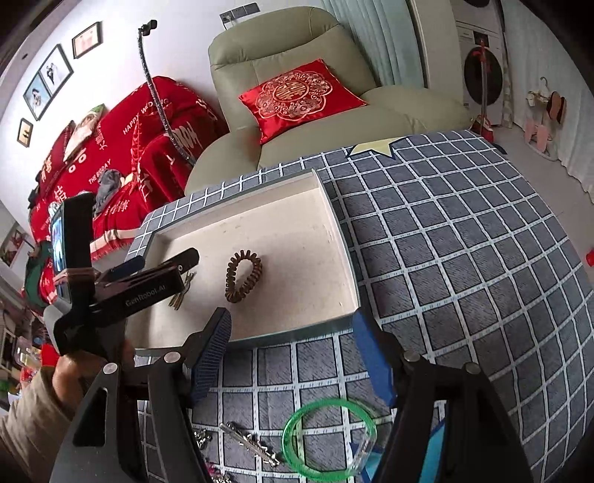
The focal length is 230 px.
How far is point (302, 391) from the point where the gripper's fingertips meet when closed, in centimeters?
9.0

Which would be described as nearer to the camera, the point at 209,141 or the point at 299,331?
the point at 299,331

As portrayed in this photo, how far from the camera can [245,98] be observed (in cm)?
83.1

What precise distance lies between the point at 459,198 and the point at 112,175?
5.669 feet

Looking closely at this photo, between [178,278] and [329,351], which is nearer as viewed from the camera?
[178,278]

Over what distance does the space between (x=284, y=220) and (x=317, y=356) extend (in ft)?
0.577

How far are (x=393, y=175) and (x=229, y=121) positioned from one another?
101.1 cm

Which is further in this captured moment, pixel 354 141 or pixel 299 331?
pixel 354 141

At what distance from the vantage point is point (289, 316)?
0.214 m

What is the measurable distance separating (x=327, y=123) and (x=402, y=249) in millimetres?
587

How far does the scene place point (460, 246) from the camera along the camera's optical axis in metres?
0.194

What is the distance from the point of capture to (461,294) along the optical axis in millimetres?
167

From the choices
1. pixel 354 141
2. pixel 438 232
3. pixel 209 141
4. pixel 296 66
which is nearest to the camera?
pixel 438 232

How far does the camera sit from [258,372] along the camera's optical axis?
0.191 meters

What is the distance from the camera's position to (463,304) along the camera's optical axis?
162mm

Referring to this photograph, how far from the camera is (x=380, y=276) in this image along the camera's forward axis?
0.689ft

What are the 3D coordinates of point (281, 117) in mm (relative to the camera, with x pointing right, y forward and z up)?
(-34, 705, 482)

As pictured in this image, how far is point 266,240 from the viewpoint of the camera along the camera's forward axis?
0.285 meters

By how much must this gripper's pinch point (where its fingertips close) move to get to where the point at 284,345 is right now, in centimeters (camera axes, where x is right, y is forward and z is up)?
(-0.7, 7.1, -4.8)

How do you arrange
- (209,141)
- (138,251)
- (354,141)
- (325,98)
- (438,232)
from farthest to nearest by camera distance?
(209,141) → (325,98) → (354,141) → (138,251) → (438,232)

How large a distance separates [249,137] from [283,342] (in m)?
0.819

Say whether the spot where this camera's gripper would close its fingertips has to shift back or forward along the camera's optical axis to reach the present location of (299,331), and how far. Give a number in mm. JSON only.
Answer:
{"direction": "forward", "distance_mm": 48}

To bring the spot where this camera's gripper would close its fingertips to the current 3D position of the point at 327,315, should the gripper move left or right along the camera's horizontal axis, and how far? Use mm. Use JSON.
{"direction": "right", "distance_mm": 33}

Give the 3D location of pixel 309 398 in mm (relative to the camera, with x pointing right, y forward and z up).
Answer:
(16, 163, -120)

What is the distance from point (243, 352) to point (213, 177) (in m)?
0.548

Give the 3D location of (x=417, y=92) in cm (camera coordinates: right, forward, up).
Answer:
(46.3, 58.1, 58.7)

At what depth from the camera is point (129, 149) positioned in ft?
3.693
